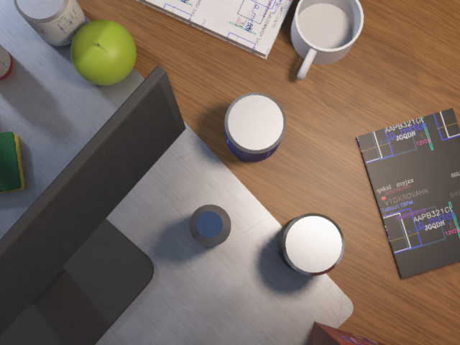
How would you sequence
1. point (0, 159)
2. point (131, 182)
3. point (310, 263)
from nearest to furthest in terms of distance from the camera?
point (131, 182), point (310, 263), point (0, 159)

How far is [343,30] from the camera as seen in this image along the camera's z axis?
1108mm

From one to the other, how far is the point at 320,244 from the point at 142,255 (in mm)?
241

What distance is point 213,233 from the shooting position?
3.082 ft

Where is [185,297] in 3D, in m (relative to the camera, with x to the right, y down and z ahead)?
(-0.057, 0.162, 1.080)

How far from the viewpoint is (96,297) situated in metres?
1.07

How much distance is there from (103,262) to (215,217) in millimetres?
209

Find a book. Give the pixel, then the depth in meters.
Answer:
(417, 189), 1.082 meters

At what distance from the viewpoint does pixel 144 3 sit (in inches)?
43.82

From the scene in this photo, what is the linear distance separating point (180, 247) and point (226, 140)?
15.5 centimetres

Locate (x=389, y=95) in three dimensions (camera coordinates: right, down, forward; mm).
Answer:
(211, -103, 1104)

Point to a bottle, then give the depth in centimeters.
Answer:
(210,225), 94.0 centimeters

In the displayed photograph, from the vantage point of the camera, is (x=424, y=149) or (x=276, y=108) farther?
(x=424, y=149)

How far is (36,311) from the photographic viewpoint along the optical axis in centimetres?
106.8

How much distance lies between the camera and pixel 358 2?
1.04m

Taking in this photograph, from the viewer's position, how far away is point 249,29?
108.6 cm

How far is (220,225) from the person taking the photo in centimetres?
94.0

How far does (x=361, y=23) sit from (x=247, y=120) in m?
0.19

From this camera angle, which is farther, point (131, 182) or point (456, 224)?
point (456, 224)
